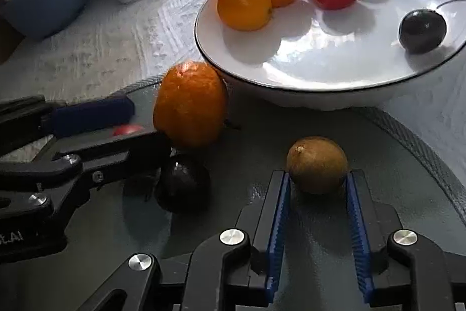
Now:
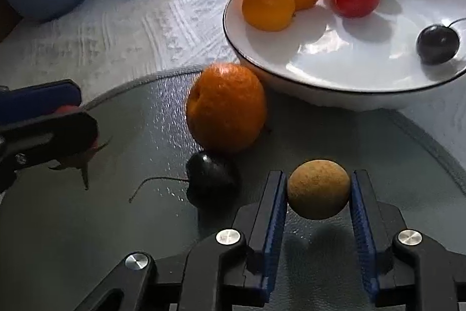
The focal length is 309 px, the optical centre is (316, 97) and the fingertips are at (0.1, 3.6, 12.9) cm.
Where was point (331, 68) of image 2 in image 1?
[310, 65]
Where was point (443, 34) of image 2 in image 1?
[428, 19]
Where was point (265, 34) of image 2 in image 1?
[242, 34]
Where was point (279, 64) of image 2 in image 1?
[254, 64]
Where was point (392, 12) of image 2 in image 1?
[379, 0]
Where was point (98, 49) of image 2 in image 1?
[91, 61]
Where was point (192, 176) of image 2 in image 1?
[161, 180]
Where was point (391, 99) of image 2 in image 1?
[370, 95]
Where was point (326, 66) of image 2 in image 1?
[304, 63]
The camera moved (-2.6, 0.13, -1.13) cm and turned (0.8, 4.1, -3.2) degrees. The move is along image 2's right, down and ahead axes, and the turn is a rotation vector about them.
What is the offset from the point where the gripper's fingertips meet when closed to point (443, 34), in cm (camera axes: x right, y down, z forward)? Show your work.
In image 1: (428, 19)
Lens distortion: too large to triangulate
Depth by eye ~ 17.1 cm
Right of the camera ~ 7.6 cm
Down from the camera ~ -3.8 cm
From the fingertips = (right, down, depth) - fingertips = (7.6, -3.8, 17.1) - (0.1, 3.6, 12.9) = (7.5, -7.4, 4.2) cm
If I closed now, would that point be between the fingertips? no
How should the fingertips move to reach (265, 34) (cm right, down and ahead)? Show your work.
In image 1: (242, 34)
Lens distortion: small
Without the rotation = (242, 34) rotated by (-0.8, -4.1, 3.2) degrees = (222, 33)
Disparity in x = 222 - 265 = -43 px
Pixels from centre = 222 - 316 = -94 px
Depth = (focal length * move right - pixels from centre * move ahead) / disparity = (309 * (-2.6) - (-94) * (-1.13)) / (-43) = (-803.4 - 106.22) / (-43) = -909.62 / (-43) = 21.2 cm
Right of the camera ~ -3.6 cm
Down from the camera ~ -4.4 cm
From the fingertips = (right, down, depth) - fingertips = (-3.6, -4.4, 21.2) - (0.1, 3.6, 12.9) = (-3.7, -8.0, 8.3) cm
If I closed now, would that point be between the fingertips? no
